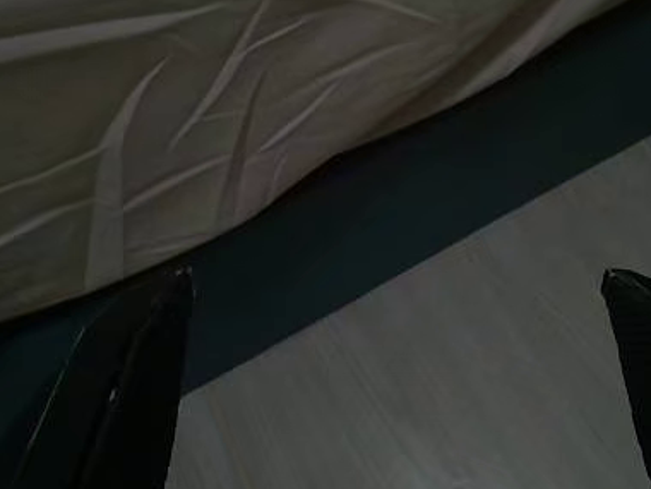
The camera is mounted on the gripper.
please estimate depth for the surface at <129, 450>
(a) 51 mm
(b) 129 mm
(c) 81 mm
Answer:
c
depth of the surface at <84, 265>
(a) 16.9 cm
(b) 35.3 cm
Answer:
b
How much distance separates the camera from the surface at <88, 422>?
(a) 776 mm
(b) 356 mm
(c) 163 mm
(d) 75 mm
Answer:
d
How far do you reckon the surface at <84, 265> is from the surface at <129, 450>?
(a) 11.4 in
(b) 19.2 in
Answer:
a
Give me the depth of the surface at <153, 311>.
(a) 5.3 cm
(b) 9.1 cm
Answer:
b
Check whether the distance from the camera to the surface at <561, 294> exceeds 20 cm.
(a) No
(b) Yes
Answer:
b
